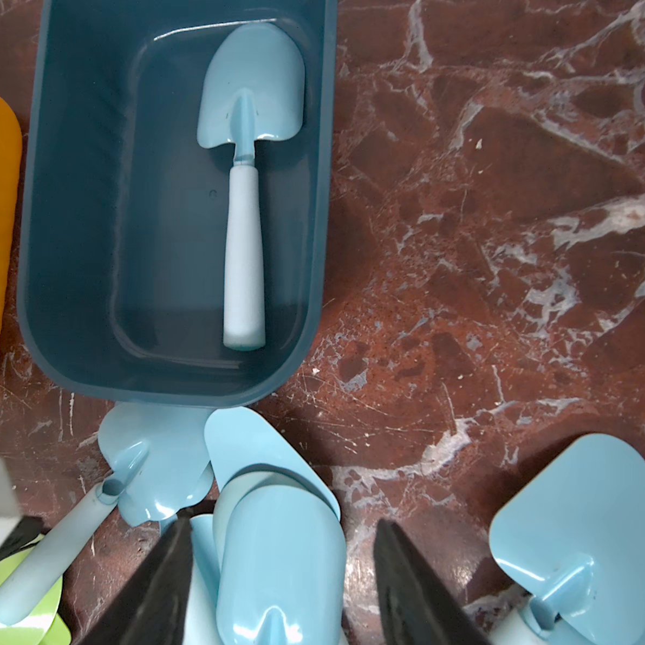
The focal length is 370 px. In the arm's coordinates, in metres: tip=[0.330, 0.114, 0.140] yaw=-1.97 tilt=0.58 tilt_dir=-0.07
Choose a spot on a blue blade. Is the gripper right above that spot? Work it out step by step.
Blue blade: at (279, 558)
Going straight down, the gripper lands at: (330, 432)
Gap right in the image ≈ -0.026 m
Gap up in the image ≈ -0.061 m
Image right, in the arm's axes = (cos(yaw), sin(yaw)) = (cos(-1.97), sin(-1.97)) = (-0.389, -0.921)
Image up, in the arm's axes = (-sin(yaw), cos(yaw)) = (0.921, -0.389)
Move = gap right * image right + gap up * image up = -0.026 * (-0.389, -0.921) + (-0.061) * (0.921, -0.389) = (-0.046, 0.048) m
Goal = tip + move = (0.330, 0.114) + (-0.046, 0.048) = (0.284, 0.162) m
Distance to move = sqrt((-0.046)^2 + 0.048^2) = 0.066 m
Lined up (within 0.02 m)? 0.066 >= 0.02, so no
